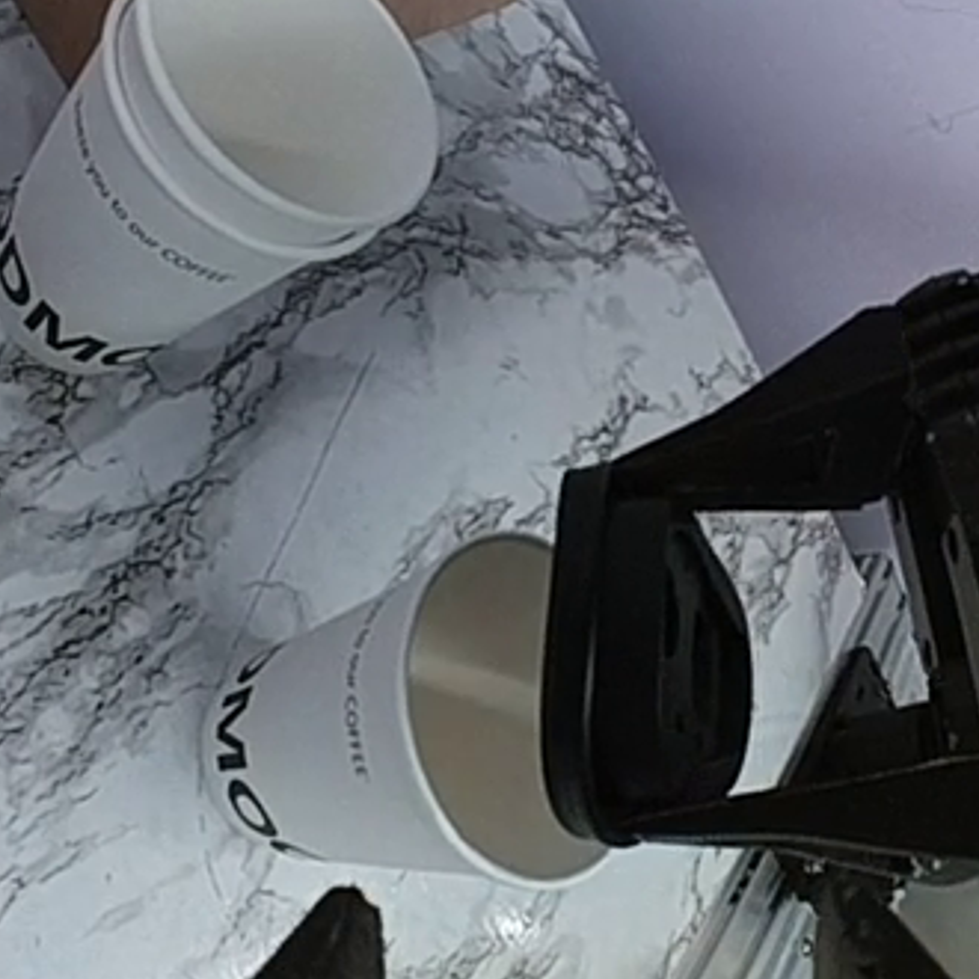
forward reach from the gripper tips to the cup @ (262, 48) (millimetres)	199
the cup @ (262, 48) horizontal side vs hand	left
